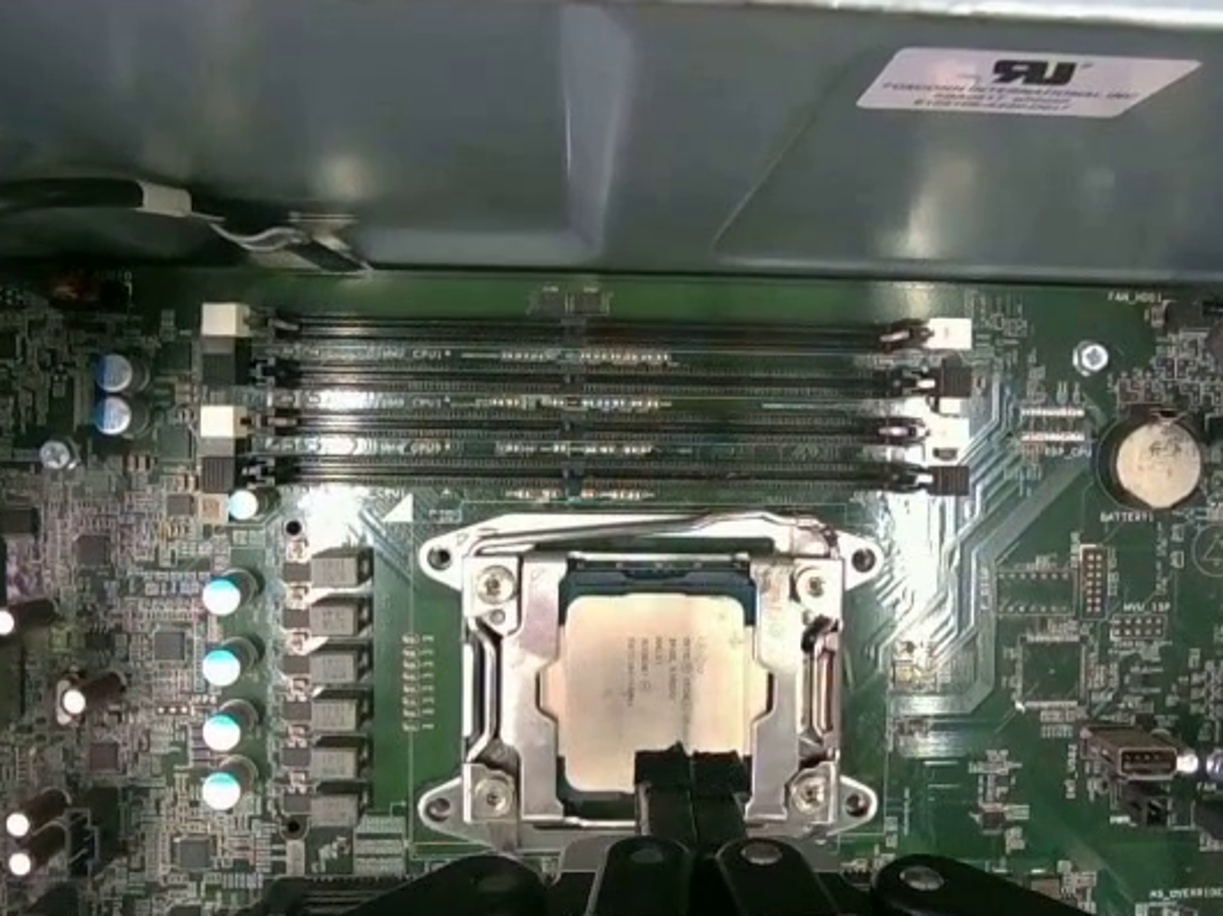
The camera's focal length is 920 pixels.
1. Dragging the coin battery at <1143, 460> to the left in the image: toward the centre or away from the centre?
toward the centre
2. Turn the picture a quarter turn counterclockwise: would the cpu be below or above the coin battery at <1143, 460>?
below
